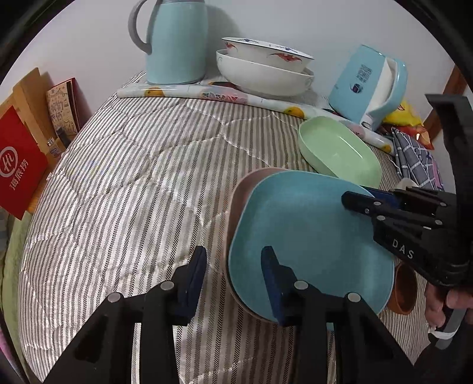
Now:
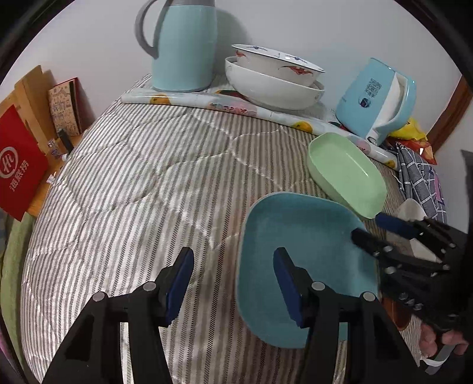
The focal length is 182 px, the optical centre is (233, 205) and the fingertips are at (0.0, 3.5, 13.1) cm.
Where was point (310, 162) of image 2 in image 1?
[301, 144]
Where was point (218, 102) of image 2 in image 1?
[210, 91]
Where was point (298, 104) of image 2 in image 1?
[289, 90]
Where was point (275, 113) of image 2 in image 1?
[265, 100]
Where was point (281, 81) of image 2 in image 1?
[270, 67]
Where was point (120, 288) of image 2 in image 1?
[111, 268]
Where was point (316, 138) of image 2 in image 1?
[306, 121]
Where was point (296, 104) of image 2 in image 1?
[287, 91]
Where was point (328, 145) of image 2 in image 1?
[320, 128]
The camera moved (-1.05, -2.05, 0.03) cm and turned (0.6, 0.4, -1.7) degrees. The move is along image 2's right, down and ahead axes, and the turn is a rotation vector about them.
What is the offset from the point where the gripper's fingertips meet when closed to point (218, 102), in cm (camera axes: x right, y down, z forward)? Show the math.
In image 1: (210, 91)
Lens distortion: too large to triangulate
Depth by eye ≈ 25.5 cm
Right of the camera ≈ -2.5 cm
Down from the camera ≈ -16.3 cm
Offset = (right, down, depth) - fingertips = (-2.5, -16.3, 25.5) - (0.0, 3.5, 13.1) = (-2.5, -19.8, 12.4) cm
Would closing now pinch that exact spot? no
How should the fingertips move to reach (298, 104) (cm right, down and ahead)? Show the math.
In image 1: (289, 90)
Lens distortion: too large to triangulate
Depth by eye ≈ 25.0 cm
Right of the camera ≈ 10.5 cm
Down from the camera ≈ -16.5 cm
Offset = (right, down, depth) - fingertips = (10.5, -16.5, 25.0) - (0.0, 3.5, 13.1) = (10.5, -20.0, 11.9) cm
Would closing now pinch that exact spot? no
